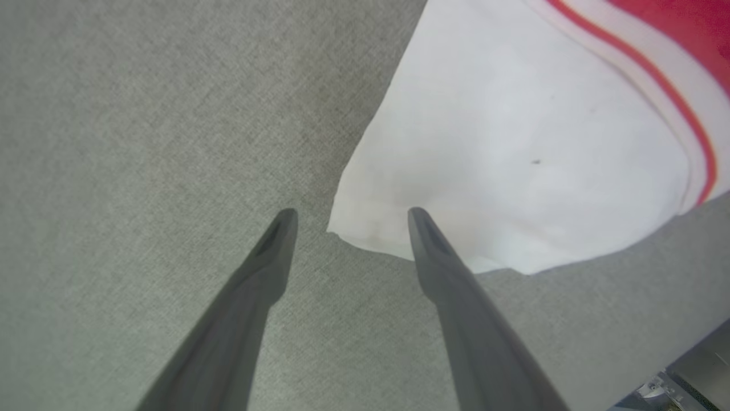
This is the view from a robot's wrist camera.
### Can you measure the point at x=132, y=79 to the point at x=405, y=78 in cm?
12.3

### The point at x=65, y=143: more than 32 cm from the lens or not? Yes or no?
No.

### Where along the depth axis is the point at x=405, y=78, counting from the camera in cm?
11.3

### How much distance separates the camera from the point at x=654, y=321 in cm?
13.8

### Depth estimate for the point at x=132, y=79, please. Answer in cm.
12.2

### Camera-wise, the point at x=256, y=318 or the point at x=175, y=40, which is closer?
point at x=256, y=318

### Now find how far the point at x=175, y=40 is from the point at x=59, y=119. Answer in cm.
7.6

